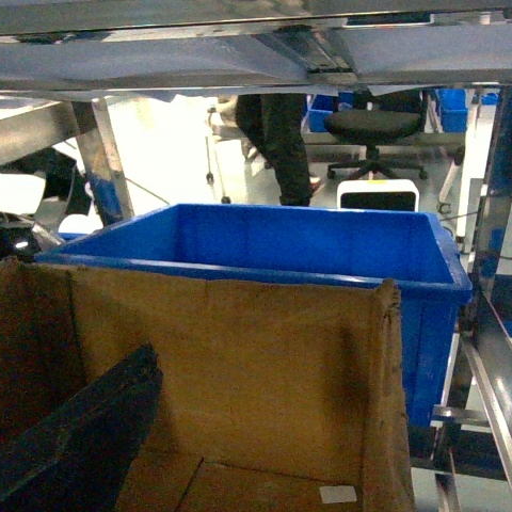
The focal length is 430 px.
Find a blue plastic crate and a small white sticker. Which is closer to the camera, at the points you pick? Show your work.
Blue plastic crate: pixel (187, 228), depth ≈ 79.8 cm
Small white sticker: pixel (336, 493), depth ≈ 36.7 cm
Depths: 36.7 < 79.8
Closer to the camera: small white sticker
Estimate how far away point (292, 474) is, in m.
0.385
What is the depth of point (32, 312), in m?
0.404
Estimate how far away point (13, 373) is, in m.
0.390
